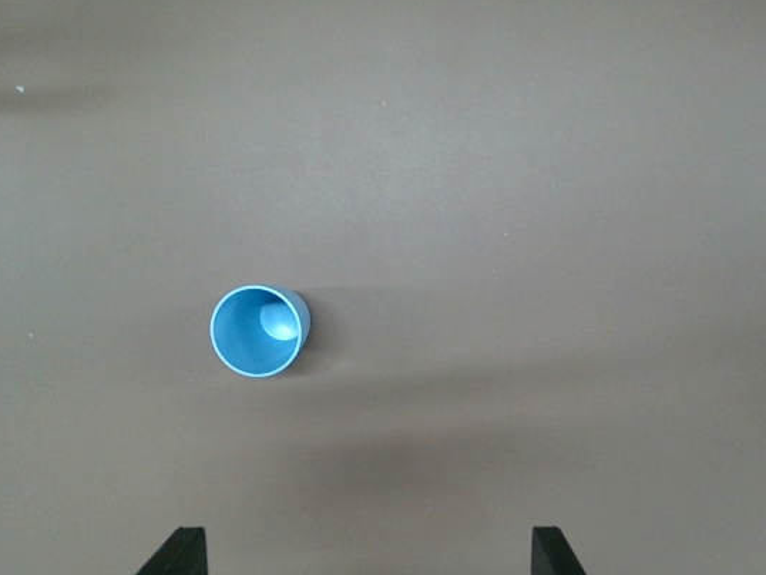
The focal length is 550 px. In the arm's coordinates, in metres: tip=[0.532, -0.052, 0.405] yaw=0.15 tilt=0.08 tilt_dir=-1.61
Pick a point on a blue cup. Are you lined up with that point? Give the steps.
Blue cup: at (261, 332)
Where the gripper would land: (402, 323)
Gap right in the picture ≈ -0.144 m
Gap up in the picture ≈ -0.004 m
Picture right, in the arm's axes = (cos(yaw), sin(yaw)) = (cos(0.15), sin(0.15)) = (0.989, 0.149)
Picture up, in the arm's axes = (-sin(yaw), cos(yaw)) = (-0.149, 0.989)
Move = gap right · picture right + gap up · picture up = -0.144 · (0.989, 0.149) + (-0.004) · (-0.149, 0.989) = (-0.142, -0.025) m
Target = tip + move = (0.532, -0.052) + (-0.142, -0.025) = (0.390, -0.077) m
Length of the move = √((-0.142)² + (-0.025)²) = 0.144 m
Lined up (within 0.02 m)? 0.144 ≥ 0.02, so no
